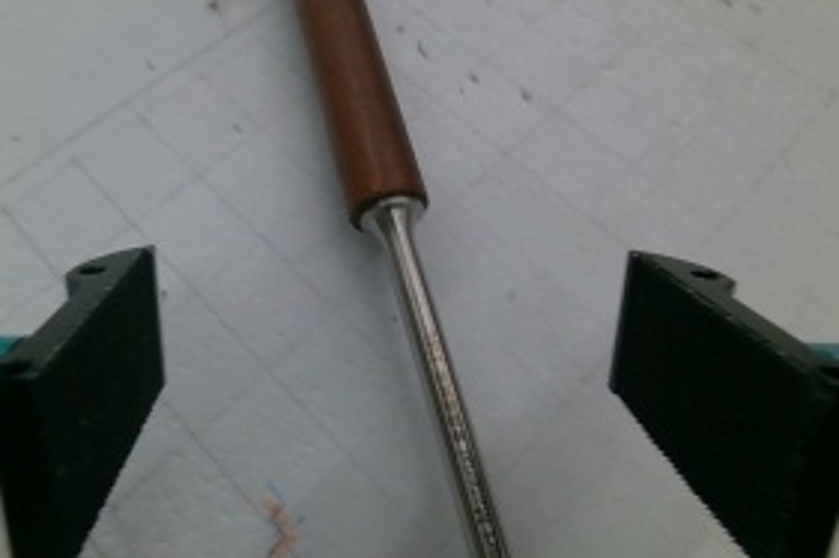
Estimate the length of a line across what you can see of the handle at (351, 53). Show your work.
Real size ≈ 1.5 cm
Edges: (316, 63), (376, 47)
Apparent size = √((376 − 316)² + (63 − 47)²) = 62 px
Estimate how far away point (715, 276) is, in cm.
8.9
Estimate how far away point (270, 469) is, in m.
0.13
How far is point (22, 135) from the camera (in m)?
0.16
